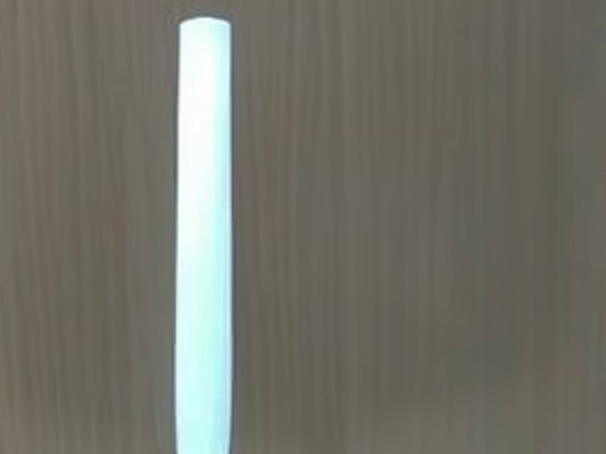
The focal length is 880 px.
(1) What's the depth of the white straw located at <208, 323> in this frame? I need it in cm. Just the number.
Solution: 16.9
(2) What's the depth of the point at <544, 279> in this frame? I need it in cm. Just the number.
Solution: 52.2
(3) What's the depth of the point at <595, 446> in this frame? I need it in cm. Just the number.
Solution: 58.7
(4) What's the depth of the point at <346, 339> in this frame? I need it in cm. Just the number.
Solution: 39.8
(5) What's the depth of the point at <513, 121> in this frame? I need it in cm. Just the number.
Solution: 49.0
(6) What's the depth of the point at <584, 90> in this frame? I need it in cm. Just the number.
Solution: 54.0
